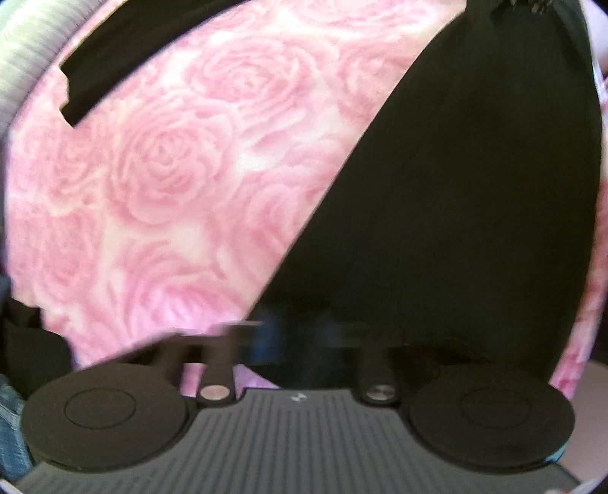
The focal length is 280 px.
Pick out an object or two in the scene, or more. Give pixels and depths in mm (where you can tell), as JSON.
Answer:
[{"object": "denim garment", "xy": [9, 418]}, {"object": "white ribbed bed cover", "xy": [15, 57]}, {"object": "dark cloth", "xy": [30, 342]}, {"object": "pink rose-patterned blanket", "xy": [182, 182], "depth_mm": 199}]

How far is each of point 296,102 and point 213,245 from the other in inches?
4.90

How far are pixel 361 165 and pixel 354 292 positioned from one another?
0.080 metres

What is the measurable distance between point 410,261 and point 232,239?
11.8 centimetres

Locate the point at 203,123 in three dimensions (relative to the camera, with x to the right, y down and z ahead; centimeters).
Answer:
(-8.2, -10.3, 20.4)

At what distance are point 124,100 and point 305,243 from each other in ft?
0.845

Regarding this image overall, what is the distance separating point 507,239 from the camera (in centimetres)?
16.0

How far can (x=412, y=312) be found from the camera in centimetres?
15.9

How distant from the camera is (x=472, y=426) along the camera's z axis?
0.142 feet

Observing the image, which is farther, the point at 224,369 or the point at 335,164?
the point at 335,164

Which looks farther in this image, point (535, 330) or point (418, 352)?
point (535, 330)

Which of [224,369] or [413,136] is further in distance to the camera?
[413,136]

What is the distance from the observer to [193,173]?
7.83 inches

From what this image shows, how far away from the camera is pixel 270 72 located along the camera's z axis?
0.203 metres

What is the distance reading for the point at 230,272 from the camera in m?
0.186

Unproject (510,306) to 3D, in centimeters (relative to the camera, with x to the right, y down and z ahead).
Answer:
(14.1, 3.9, 15.1)

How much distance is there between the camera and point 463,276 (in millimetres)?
161

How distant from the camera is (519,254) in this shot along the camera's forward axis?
157mm
